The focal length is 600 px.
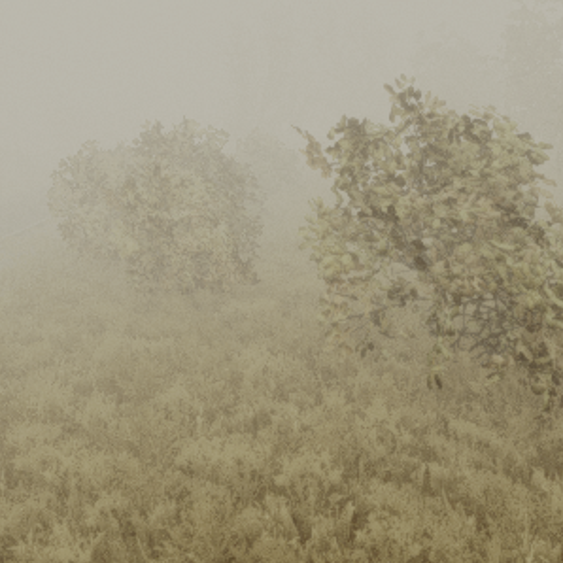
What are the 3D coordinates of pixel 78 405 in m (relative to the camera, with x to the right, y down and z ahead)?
(-2.61, 1.50, 7.90)

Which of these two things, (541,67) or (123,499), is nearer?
(123,499)

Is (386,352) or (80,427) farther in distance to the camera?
(386,352)

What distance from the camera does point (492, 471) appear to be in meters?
6.26

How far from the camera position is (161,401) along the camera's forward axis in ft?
24.1

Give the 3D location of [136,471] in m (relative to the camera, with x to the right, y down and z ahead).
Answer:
(-1.36, 1.68, 5.89)

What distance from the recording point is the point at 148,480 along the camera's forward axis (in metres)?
6.32

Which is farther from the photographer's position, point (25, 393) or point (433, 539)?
point (25, 393)

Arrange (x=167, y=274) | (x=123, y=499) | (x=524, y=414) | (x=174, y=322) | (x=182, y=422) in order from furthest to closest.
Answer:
(x=167, y=274)
(x=174, y=322)
(x=182, y=422)
(x=524, y=414)
(x=123, y=499)

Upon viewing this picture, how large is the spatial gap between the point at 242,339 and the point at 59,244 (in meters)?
9.80

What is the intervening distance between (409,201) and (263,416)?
304 centimetres

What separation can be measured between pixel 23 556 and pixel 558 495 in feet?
14.5

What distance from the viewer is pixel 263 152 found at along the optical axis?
23583mm

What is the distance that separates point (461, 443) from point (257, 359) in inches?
101

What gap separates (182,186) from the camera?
37.8ft

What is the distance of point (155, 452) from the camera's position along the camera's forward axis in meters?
6.56

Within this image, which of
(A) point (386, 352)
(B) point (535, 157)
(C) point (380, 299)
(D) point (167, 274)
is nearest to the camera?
(B) point (535, 157)

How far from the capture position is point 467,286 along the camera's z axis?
6373 millimetres

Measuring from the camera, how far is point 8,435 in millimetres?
6736

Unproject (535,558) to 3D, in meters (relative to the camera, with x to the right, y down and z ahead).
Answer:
(1.87, 1.99, 5.13)

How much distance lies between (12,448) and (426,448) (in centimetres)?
446

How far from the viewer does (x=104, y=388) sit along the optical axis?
27.7 ft

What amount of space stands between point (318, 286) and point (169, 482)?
5.57m
